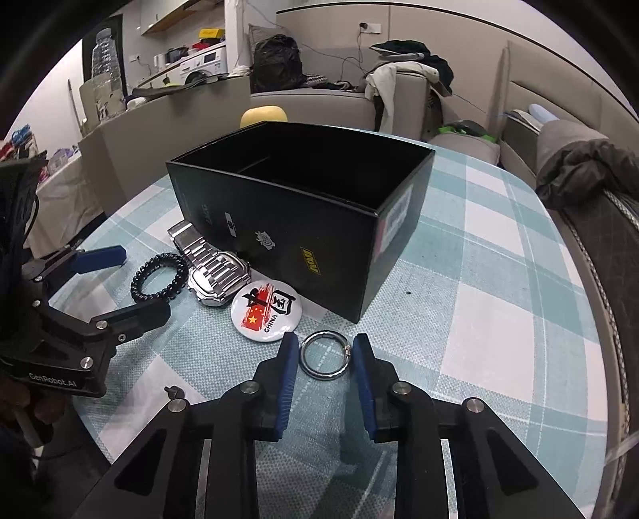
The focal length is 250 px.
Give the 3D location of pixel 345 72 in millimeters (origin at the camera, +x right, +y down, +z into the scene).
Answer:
(133, -1458, 1305)

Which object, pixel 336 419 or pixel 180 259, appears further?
pixel 180 259

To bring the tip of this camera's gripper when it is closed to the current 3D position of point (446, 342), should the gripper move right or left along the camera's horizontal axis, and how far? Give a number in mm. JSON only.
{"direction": "right", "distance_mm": 70}

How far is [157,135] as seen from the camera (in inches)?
11.90

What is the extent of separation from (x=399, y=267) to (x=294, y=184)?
5.72 inches

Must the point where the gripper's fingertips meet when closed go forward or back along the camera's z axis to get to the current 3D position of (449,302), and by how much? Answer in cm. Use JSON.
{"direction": "forward", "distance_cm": 2.1}

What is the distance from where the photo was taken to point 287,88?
1229mm

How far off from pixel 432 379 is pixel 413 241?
0.114 metres

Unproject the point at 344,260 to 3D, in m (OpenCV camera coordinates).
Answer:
(0.008, -0.007, 0.112)

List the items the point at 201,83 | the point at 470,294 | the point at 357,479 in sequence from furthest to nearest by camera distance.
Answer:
the point at 201,83 > the point at 470,294 > the point at 357,479

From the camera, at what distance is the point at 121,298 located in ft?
0.481

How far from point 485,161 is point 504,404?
1.385m

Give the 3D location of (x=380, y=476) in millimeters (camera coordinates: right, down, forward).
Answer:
(24, 91, 83)

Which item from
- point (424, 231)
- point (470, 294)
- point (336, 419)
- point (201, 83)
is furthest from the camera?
point (201, 83)

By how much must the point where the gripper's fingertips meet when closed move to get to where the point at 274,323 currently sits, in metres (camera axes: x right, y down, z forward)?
(-0.030, -0.011, 0.004)

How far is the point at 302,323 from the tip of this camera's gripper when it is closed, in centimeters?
2.1

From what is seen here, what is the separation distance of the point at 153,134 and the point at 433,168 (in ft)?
1.526

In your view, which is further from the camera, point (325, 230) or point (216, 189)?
point (216, 189)

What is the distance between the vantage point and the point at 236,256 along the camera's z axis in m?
0.161

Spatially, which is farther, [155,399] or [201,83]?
[201,83]

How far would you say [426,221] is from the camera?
0.213m

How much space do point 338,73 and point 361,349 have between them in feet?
6.341

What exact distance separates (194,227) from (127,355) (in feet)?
0.344

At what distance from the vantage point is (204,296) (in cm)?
13.8

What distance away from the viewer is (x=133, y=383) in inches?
4.09

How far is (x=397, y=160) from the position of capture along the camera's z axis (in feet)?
0.565

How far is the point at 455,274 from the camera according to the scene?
167mm
